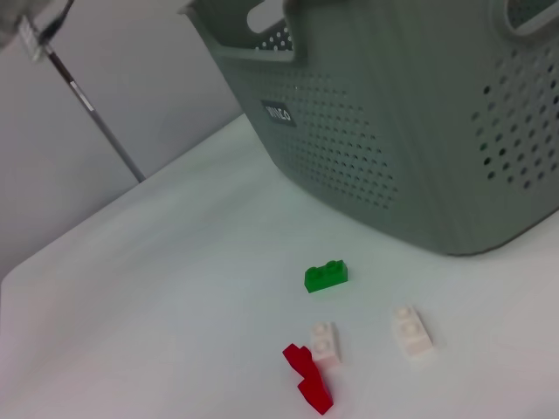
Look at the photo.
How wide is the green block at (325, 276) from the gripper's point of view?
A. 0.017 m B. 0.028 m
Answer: A. 0.017 m
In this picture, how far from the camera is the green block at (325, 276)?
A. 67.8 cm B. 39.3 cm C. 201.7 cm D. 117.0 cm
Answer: B. 39.3 cm
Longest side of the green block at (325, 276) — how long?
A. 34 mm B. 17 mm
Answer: A. 34 mm
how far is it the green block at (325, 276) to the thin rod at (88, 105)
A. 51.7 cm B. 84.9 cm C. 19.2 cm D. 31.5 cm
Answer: A. 51.7 cm
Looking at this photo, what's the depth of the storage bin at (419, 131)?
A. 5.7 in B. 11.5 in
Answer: B. 11.5 in
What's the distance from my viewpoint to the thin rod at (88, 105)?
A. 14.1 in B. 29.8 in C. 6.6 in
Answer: B. 29.8 in
